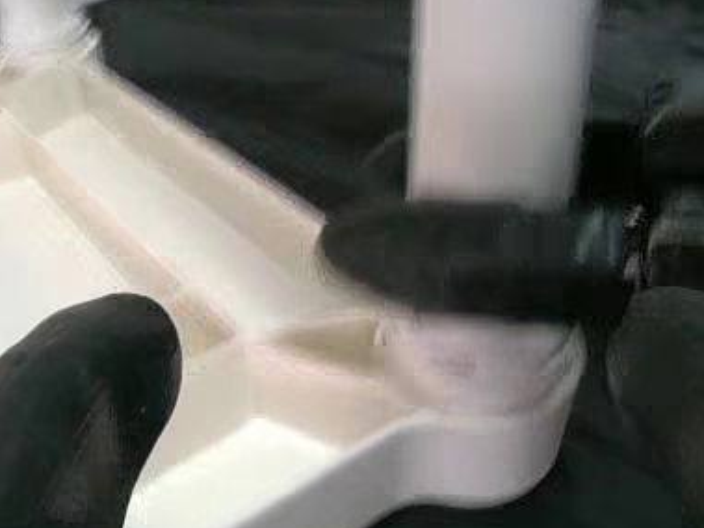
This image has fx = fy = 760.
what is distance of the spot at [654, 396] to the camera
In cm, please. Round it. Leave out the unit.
9
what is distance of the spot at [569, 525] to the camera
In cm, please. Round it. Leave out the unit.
20
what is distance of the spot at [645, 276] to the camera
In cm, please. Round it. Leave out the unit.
15
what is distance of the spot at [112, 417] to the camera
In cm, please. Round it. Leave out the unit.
8
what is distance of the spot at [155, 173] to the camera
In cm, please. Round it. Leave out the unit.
31
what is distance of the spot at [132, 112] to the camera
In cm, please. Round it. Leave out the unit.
33
